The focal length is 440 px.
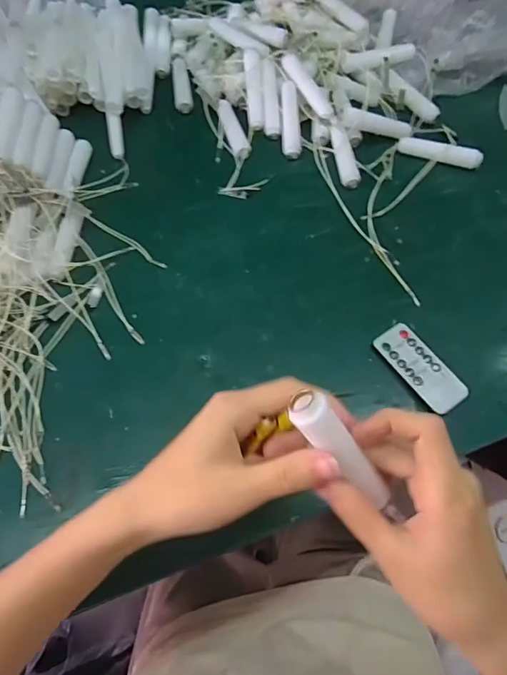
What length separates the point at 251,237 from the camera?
1.505 ft

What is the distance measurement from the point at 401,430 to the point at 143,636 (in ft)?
1.76

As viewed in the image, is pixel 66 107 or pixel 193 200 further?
pixel 66 107

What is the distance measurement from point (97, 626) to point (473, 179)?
103.6 cm

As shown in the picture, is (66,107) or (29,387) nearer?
(29,387)

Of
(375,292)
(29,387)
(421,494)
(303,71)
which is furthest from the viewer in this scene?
(303,71)

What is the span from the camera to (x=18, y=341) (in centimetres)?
39.7

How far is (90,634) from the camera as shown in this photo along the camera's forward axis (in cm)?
88.3

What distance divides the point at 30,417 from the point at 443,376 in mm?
355

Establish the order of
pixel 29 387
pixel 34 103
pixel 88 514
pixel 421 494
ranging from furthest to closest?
pixel 34 103 > pixel 29 387 > pixel 88 514 > pixel 421 494

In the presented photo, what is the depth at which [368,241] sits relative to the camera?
454mm

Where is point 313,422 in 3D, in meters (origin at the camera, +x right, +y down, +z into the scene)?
(0.028, 0.040, 0.205)

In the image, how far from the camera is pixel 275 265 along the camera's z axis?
44.2 centimetres

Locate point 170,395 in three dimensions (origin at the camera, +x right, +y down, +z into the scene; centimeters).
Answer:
(-7.3, 5.1, 38.2)

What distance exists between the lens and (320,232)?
462 mm

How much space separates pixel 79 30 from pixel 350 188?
388mm

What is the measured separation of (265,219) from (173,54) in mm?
294

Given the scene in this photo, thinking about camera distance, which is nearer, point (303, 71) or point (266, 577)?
point (303, 71)

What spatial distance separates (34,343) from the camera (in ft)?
1.31

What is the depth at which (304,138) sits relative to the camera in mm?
508

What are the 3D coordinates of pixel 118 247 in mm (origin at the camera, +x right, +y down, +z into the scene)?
(-139, -92, 451)

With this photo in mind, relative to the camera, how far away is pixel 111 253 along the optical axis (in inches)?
17.59

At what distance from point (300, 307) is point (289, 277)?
3.6 cm
